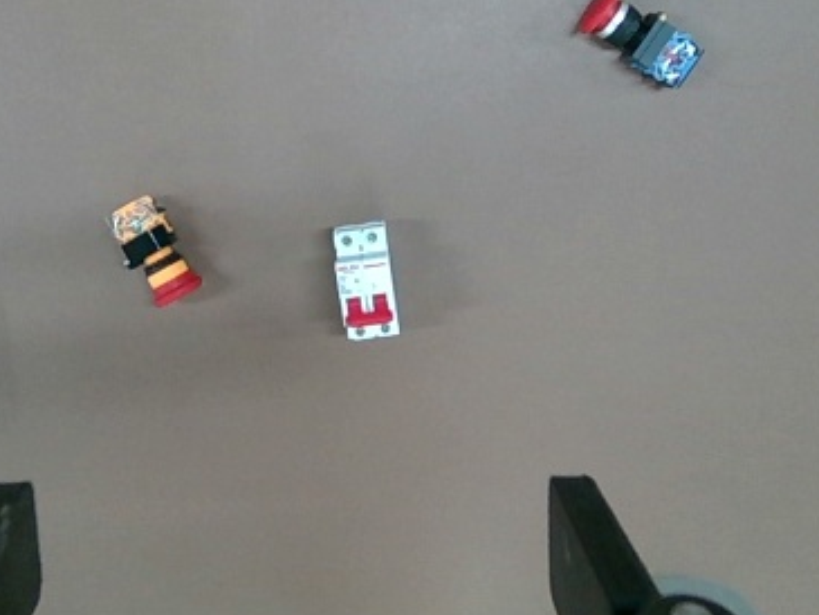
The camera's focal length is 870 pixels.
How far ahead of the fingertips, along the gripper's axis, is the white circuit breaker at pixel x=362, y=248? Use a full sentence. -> Looking down the gripper's axis, the fingertips are behind the white circuit breaker at pixel x=362, y=248 by 0.430m.
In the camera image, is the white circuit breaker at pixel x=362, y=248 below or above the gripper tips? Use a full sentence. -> In the camera image, the white circuit breaker at pixel x=362, y=248 is above the gripper tips.
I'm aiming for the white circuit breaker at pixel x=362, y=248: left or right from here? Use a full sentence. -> To grasp the white circuit breaker at pixel x=362, y=248, the jaws have to slide right.
